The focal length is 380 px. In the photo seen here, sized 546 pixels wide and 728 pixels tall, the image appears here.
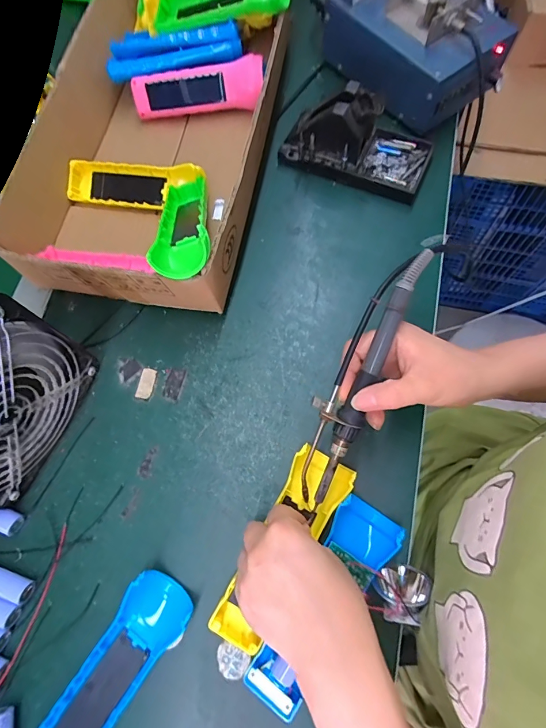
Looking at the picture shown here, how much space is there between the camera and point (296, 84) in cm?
48.6

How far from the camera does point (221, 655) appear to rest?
29.9 cm

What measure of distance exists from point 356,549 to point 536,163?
0.69m

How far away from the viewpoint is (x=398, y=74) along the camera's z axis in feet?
1.36

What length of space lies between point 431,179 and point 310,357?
0.830 ft

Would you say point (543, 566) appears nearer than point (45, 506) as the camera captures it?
Yes

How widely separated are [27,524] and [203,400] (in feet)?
0.60

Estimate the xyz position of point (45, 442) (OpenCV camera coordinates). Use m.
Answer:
(-0.201, 0.069, 0.338)

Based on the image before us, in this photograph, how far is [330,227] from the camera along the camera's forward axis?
0.42m

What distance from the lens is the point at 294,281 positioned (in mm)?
399

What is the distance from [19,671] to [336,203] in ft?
1.70

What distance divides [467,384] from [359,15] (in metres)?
0.43

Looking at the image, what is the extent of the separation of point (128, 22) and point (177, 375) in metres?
0.49

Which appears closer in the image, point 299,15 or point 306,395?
point 306,395

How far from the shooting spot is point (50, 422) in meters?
0.33

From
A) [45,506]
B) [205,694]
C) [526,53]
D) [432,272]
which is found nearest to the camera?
[205,694]

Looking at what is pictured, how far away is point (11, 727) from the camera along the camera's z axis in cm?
28.3

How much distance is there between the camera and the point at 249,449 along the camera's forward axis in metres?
0.35

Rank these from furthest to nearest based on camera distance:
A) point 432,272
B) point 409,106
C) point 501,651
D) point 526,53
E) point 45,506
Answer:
point 526,53
point 409,106
point 432,272
point 45,506
point 501,651

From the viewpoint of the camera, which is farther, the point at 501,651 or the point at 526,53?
the point at 526,53

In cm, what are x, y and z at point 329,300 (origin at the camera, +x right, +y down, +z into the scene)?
(5.8, -6.5, 39.2)

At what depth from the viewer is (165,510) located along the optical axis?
1.107ft

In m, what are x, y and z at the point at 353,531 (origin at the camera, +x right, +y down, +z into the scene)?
(0.067, 0.138, 0.316)
